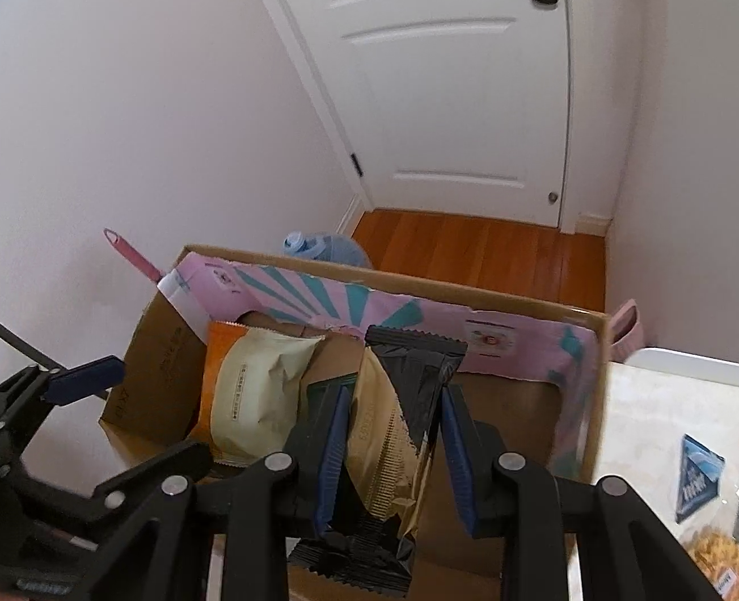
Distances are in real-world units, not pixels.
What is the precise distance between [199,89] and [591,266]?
4.263ft

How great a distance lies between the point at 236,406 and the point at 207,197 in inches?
29.40

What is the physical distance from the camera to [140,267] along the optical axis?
441mm

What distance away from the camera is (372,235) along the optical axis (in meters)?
1.392

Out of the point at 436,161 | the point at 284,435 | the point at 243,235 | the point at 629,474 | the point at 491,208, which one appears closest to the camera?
the point at 629,474

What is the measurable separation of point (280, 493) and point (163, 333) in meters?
0.245

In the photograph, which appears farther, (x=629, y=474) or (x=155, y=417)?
(x=155, y=417)

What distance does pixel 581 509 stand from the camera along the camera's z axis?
0.058 meters

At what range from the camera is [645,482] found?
0.156m

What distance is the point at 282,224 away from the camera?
107.9 cm

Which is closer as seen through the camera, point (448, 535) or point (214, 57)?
point (448, 535)

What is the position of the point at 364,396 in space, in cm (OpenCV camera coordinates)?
(-0.2, 3.3, 11.7)

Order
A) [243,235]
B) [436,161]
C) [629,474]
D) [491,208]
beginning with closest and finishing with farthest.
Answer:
[629,474]
[243,235]
[436,161]
[491,208]

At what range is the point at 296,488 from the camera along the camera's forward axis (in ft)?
0.231

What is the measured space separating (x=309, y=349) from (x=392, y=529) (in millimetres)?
187

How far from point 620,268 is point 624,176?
285mm

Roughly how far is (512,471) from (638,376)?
0.653 ft

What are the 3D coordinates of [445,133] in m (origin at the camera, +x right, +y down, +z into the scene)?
(0.234, -0.531, 0.999)

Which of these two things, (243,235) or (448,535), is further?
(243,235)

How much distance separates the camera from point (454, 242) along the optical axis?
1.248m

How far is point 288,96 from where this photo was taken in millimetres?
944

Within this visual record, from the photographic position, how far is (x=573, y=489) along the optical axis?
64mm

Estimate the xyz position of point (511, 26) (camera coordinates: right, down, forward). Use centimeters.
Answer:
(33.2, -67.4, 60.0)
